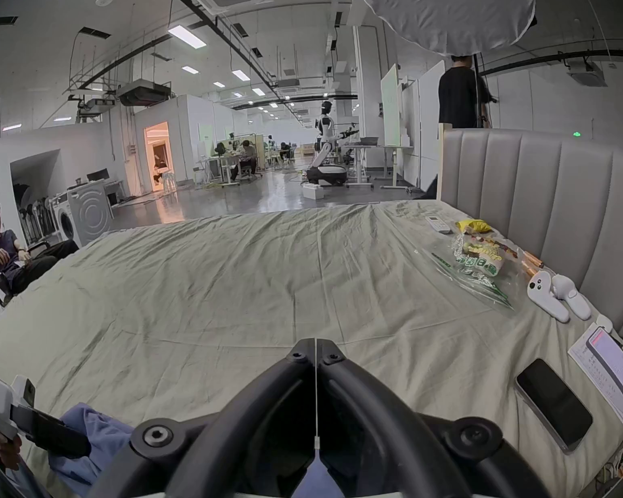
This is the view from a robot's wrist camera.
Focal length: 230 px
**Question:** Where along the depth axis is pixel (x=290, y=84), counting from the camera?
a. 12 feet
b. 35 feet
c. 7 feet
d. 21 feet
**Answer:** d

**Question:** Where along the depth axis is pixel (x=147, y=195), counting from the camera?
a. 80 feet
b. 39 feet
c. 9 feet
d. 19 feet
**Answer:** d

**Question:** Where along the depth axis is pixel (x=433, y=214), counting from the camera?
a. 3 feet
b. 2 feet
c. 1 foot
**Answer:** a

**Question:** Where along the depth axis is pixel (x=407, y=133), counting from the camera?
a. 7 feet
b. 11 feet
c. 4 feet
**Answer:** b

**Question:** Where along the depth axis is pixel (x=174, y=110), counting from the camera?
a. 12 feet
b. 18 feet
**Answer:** b

